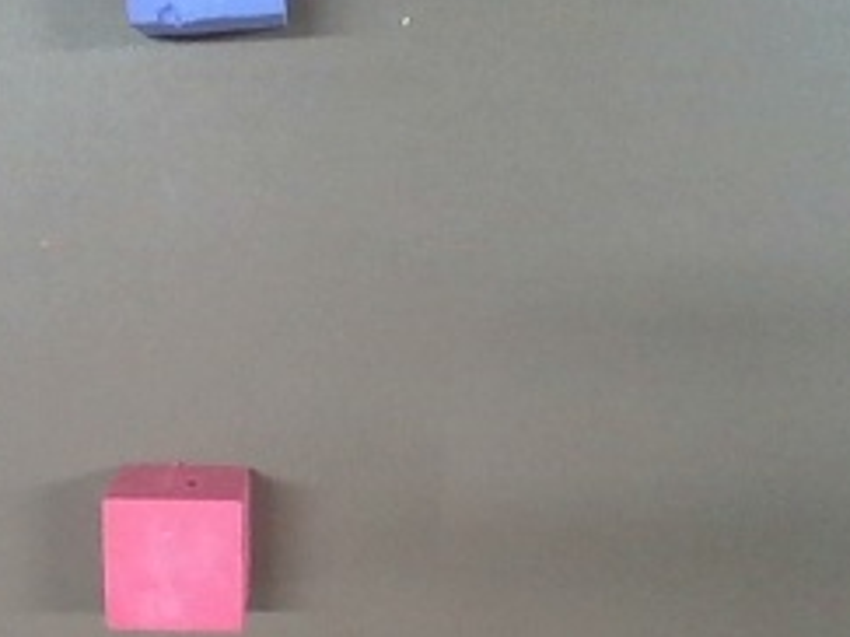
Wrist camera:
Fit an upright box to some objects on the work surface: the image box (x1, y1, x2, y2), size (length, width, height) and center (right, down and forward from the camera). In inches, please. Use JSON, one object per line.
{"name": "pink cube", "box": [101, 466, 252, 634], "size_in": [2.6, 2.4, 2.4], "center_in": [-4.2, 3.8, 23.1]}

